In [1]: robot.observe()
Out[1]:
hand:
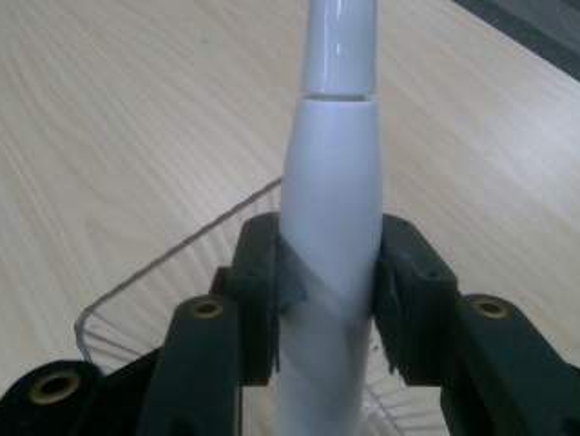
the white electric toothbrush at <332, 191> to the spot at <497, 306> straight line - 37 mm
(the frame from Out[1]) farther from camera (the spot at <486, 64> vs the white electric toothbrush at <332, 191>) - The spot at <486, 64>
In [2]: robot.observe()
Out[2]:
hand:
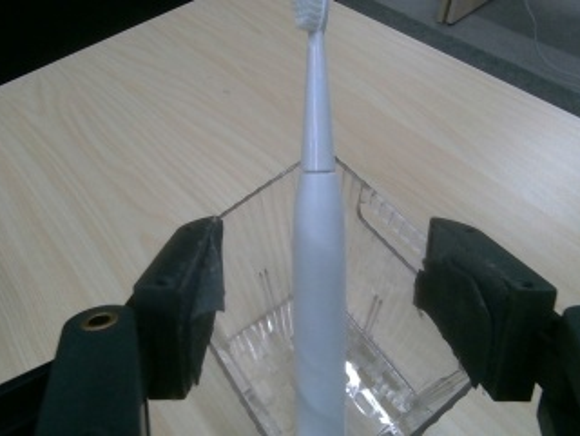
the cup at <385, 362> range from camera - 235 mm
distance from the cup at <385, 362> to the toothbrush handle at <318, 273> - 117 mm
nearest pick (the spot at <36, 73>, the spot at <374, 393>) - The spot at <374, 393>
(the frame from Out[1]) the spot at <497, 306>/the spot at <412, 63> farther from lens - The spot at <412, 63>
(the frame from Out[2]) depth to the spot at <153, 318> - 68 mm
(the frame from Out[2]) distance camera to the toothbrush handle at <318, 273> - 150 mm
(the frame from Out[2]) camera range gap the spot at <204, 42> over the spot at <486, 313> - 370 mm
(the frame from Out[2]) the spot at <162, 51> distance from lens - 437 mm
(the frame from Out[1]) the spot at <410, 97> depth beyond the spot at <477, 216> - 45 mm
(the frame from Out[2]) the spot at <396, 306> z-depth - 204 mm
